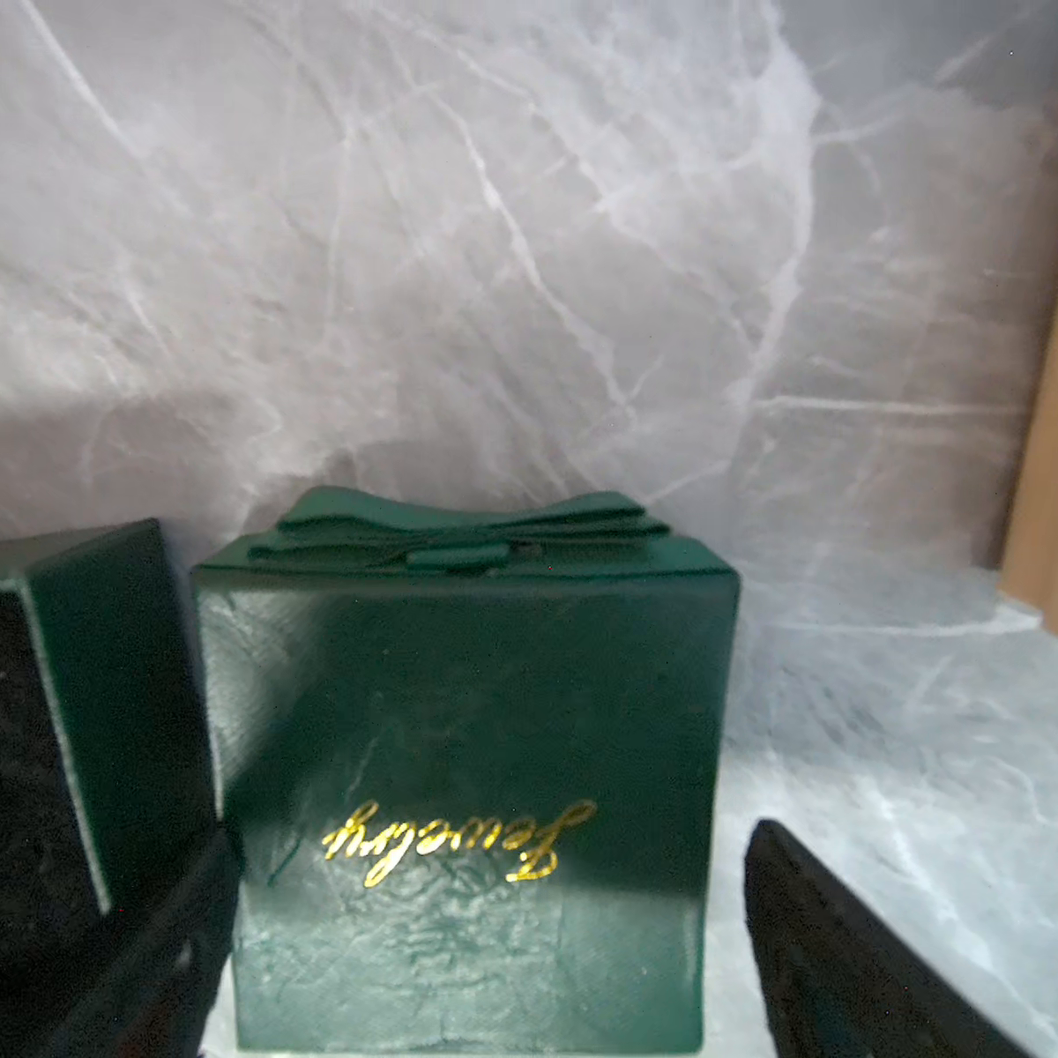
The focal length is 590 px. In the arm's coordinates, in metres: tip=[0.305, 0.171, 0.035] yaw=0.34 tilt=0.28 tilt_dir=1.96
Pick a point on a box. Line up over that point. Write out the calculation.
Box: pixel (397, 931)
Spot straight below the gripper: (491, 854)
Offset right in the image: about -0.015 m
Offset up in the image: about -0.009 m
Image right, in the arm's axes = (cos(yaw), sin(yaw)) = (cos(0.34), sin(0.34)) = (0.943, 0.333)
Image up, in the arm's axes = (-sin(yaw), cos(yaw)) = (-0.333, 0.943)
Move = offset right * image right + offset up * image up = -0.015 * (0.943, 0.333) + (-0.009) * (-0.333, 0.943) = (-0.011, -0.013) m
Target = tip + move = (0.305, 0.171) + (-0.011, -0.013) = (0.294, 0.158) m
Length of the move = sqrt((-0.011)^2 + (-0.013)^2) = 0.017 m
Lined up already (within 0.02 m)? 0.017 < 0.02, so yes
